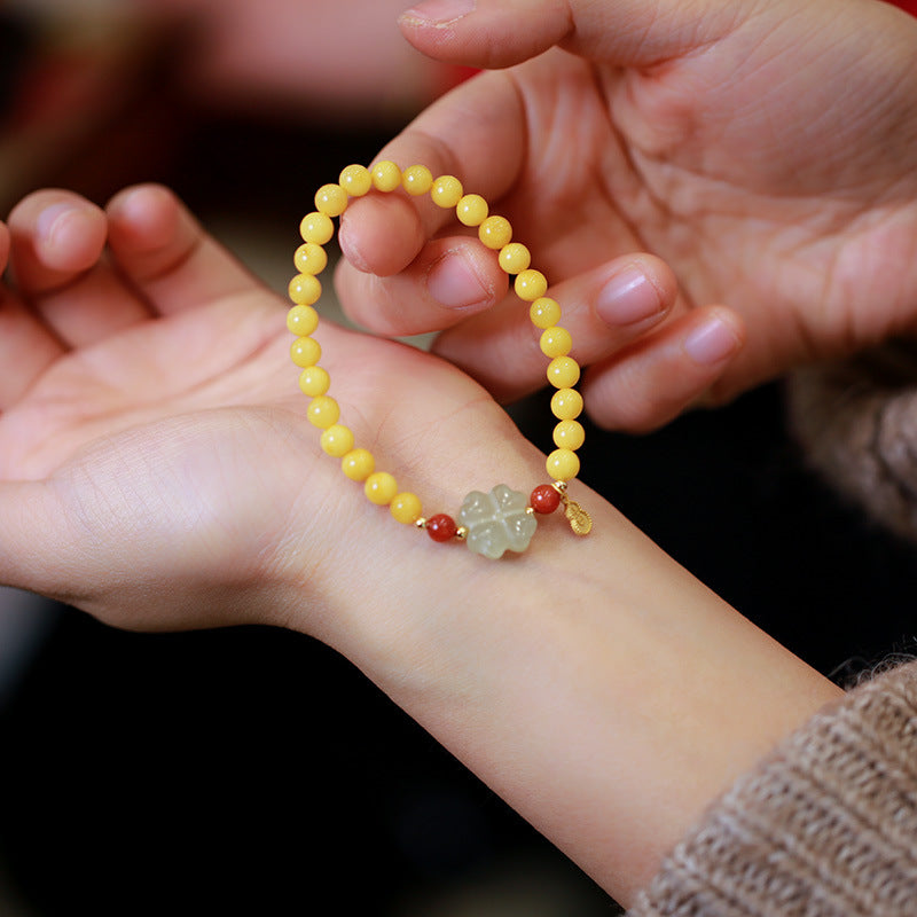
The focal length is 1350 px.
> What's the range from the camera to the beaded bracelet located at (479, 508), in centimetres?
21.4 cm
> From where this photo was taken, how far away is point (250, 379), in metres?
0.254 m
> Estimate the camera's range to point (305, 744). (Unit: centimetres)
25.4 cm
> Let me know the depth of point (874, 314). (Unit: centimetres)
26.9 cm
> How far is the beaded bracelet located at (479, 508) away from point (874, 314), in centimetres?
10.3 cm
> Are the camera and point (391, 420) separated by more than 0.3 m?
No
